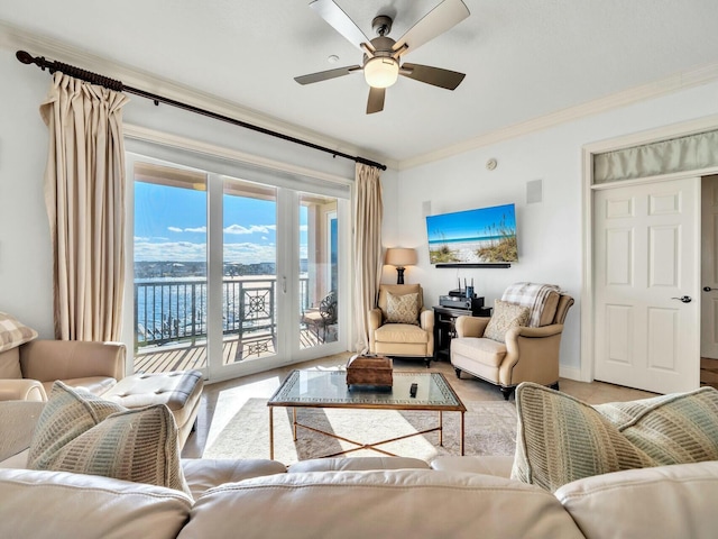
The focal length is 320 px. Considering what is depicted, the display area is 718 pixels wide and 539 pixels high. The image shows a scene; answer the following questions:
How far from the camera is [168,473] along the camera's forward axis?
24.0 inches

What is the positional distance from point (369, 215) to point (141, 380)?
307cm

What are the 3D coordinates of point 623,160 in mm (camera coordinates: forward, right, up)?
(3006, 2490, 1031)

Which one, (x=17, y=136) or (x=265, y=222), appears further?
(x=265, y=222)

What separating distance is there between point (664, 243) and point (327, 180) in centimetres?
342

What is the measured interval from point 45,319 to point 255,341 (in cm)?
170

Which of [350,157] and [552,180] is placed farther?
[350,157]

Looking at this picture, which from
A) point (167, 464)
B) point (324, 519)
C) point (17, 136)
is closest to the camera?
point (324, 519)

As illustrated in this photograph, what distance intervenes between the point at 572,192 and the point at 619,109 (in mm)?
793

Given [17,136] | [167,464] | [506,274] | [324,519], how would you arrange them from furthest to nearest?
[506,274]
[17,136]
[167,464]
[324,519]

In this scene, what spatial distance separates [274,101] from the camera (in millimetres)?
3004

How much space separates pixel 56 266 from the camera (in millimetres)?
2232

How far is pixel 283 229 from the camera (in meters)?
3.65

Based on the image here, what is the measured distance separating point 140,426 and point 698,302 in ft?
12.5

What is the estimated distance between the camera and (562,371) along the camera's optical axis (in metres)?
3.29

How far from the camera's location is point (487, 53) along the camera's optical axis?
233 cm

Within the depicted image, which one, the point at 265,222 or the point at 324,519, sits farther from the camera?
the point at 265,222

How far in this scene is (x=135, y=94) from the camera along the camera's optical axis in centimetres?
258

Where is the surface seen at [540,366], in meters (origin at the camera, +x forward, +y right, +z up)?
(2.80, 1.59, -0.85)

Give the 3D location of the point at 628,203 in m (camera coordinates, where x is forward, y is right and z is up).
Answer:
(3.01, 2.54, 0.62)

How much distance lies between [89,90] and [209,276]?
1664mm

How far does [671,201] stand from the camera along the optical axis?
2.79m

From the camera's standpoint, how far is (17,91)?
2.17m
